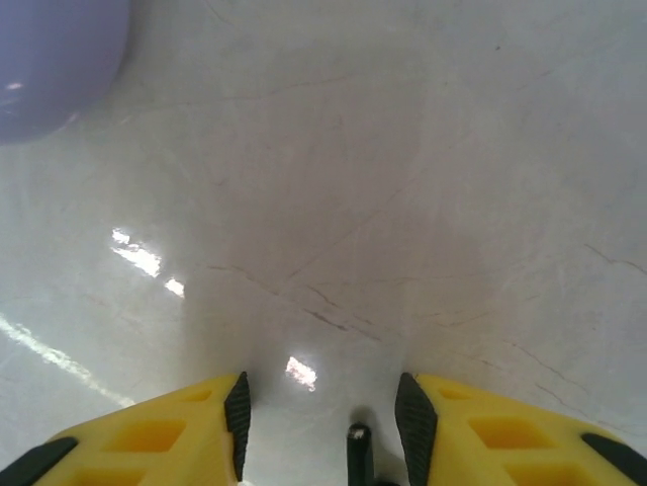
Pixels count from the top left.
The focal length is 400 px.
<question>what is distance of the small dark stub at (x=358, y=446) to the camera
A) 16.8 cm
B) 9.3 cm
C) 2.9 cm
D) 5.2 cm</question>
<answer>B) 9.3 cm</answer>
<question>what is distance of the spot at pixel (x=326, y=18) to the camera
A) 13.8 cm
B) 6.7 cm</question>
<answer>B) 6.7 cm</answer>
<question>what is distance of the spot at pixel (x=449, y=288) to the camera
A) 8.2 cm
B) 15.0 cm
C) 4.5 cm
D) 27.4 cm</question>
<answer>A) 8.2 cm</answer>
